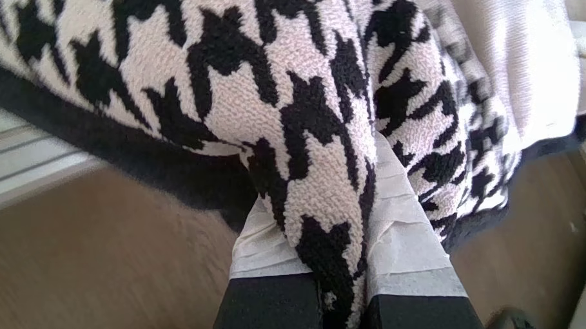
- Guess how far point [2, 270] is from the lens. Give it in meters. Digits only.
= 0.675
- depth of point [30, 232]
Give it in meters. Digits only.
= 0.715
- For this image, is point [492, 273] less than 1 m away from the camera? (Y/N)
= N.
- So how far away from us is point [17, 252] in this picture (meters)? Digits only.
= 0.695
- What is the depth separation between point [153, 294] and point [494, 270], the farther of the two (meters)? Digits only.
= 0.842
- How far into the scene is point [40, 203], counting from the camera (meters)? Digits only.
= 0.731
- Straight-line distance, point [30, 232] to point [492, 273] (meters)? Digits only.
= 1.536
